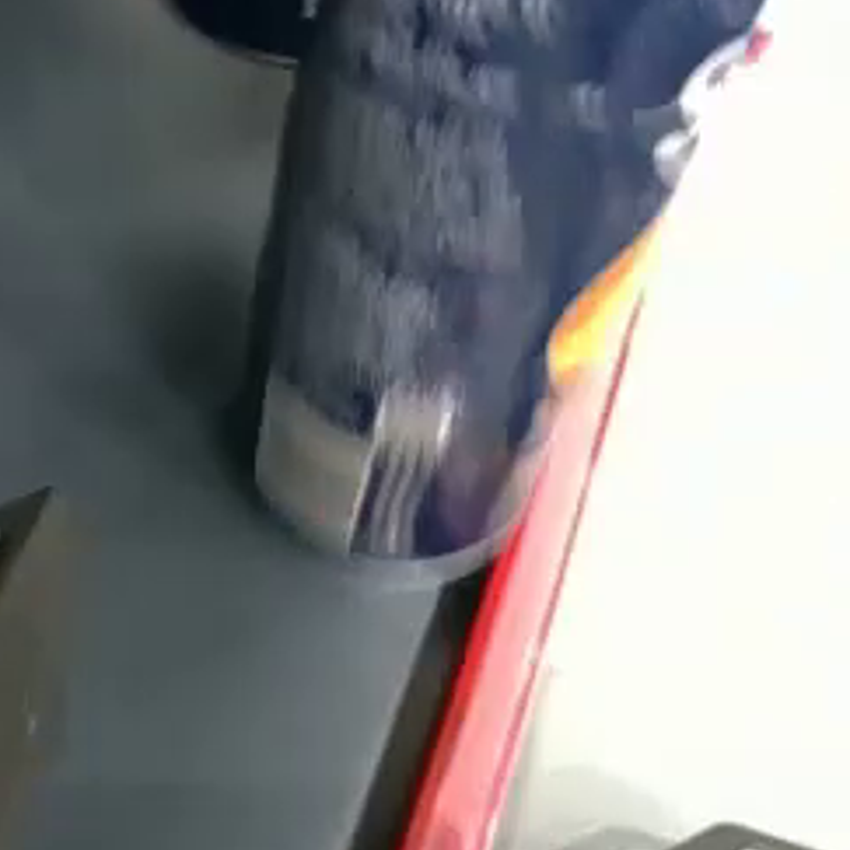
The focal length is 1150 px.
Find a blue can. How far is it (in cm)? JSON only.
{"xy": [512, 47], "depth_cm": 13.3}
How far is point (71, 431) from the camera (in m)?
0.232
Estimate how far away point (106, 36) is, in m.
0.280
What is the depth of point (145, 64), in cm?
27.8
